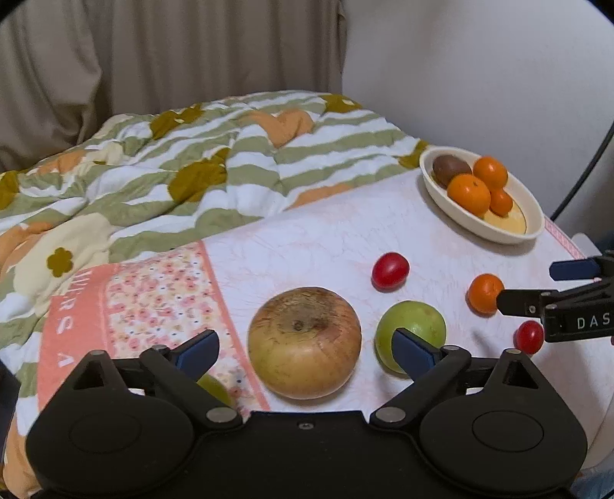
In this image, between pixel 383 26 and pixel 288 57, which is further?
pixel 288 57

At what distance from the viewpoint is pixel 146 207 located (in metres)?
0.56

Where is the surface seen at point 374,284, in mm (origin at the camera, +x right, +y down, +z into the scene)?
(61, 15, 253)

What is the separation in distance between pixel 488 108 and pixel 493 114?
26 millimetres

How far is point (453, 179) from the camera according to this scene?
1.013 ft

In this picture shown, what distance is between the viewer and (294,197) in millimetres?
613

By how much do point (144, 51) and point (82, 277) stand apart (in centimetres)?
111.8

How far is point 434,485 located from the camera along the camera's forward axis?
3.8 cm

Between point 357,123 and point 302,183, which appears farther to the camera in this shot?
point 357,123

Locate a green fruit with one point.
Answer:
(416, 330)

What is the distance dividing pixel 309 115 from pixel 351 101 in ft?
1.05

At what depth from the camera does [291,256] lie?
268mm

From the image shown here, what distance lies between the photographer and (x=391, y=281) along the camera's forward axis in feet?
0.79

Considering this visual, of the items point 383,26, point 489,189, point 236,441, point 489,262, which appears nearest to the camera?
point 236,441

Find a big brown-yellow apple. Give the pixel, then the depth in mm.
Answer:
(304,342), 152 mm

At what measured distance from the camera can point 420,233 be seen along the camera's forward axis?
11.76 inches

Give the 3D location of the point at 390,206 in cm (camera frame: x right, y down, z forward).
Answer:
(9.8, -7.1, 32.4)

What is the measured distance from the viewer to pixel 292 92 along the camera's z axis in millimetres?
1105

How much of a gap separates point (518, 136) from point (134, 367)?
99.5cm
